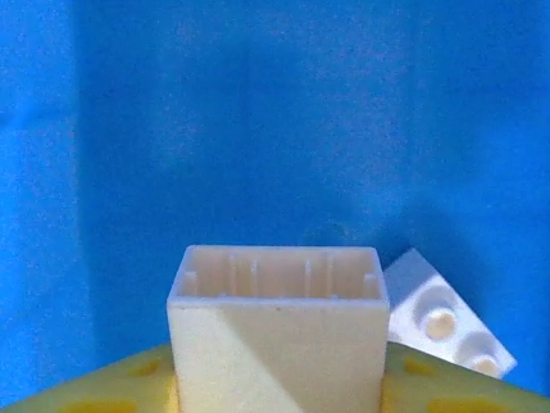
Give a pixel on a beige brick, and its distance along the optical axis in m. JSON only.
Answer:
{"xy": [276, 379], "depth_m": 0.076}

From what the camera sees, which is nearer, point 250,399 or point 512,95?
point 250,399

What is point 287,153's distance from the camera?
127 mm

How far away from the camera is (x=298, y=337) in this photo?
7.4 centimetres

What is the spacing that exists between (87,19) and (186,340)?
8.3 cm

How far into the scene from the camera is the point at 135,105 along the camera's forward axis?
12.3 centimetres

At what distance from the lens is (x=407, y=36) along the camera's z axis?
0.400 feet

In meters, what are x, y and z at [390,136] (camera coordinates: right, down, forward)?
(0.029, -0.018, 0.128)

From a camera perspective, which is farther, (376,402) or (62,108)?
(62,108)

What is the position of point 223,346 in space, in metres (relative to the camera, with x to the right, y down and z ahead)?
(-0.007, 0.020, 0.075)

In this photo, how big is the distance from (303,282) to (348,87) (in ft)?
0.20

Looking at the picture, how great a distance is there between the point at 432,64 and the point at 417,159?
0.079 ft

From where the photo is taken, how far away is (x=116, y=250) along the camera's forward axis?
130mm

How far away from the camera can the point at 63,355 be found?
0.408 feet

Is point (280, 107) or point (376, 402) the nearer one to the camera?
point (376, 402)

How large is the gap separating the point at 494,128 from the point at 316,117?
4.6cm

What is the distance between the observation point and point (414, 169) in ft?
0.43

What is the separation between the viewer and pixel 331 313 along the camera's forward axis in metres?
0.07
